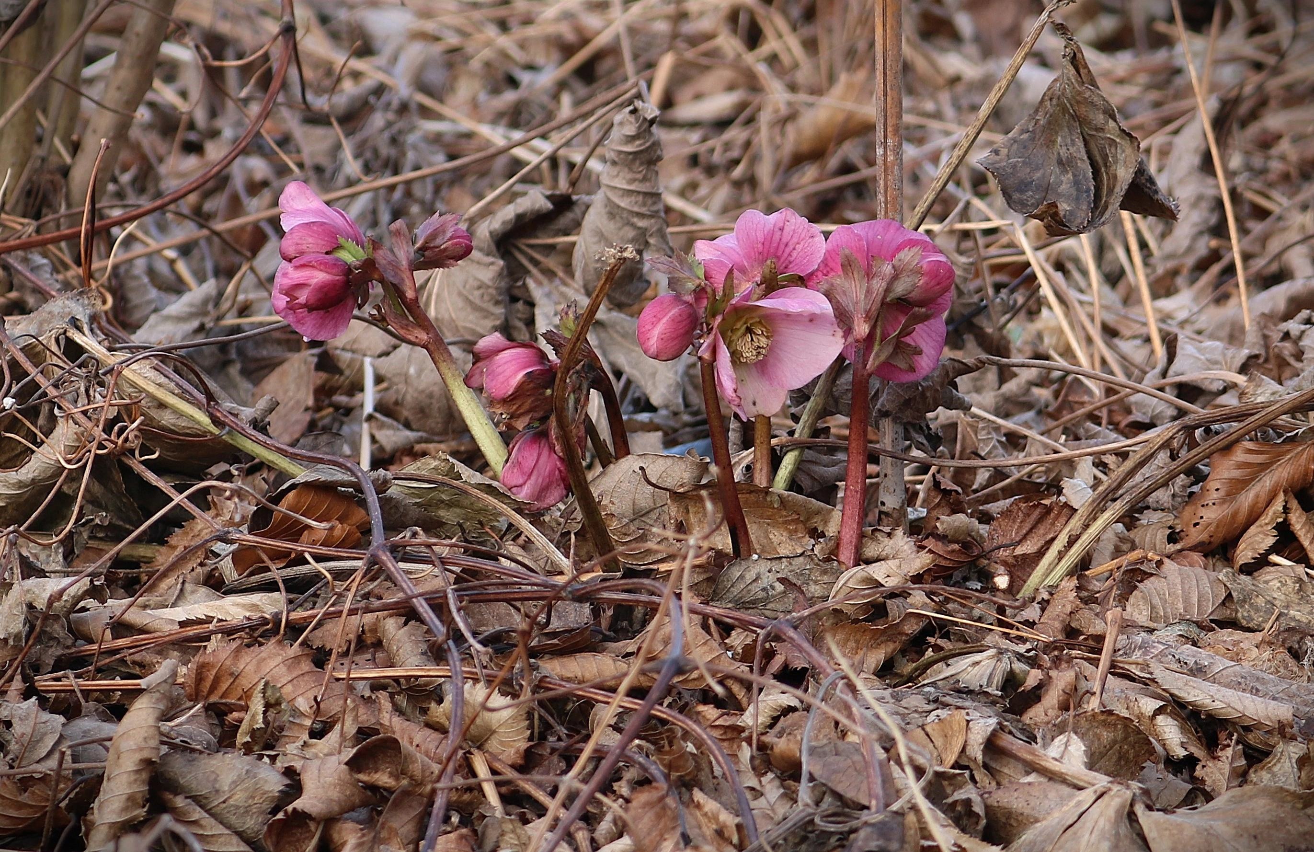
Question: Is the hellebore flower cluster at (340,262) more than 4.3 cm in width? Write 1 for yes and 0 for no.
Answer: 1

Question: Compute the real length of the reddish brown stem base at (854,462). Tell me briefly.
Answer: About 9.6 cm, I think.

Question: How far away from the viewer does the hellebore flower cluster at (340,262) sit? Answer in a sentence.
Answer: That's 64.2 cm.

Question: Not the length, the width: how wide is the reddish brown stem base at (854,462)? Tell me briefly.
Answer: The reddish brown stem base at (854,462): about 0.8 cm.

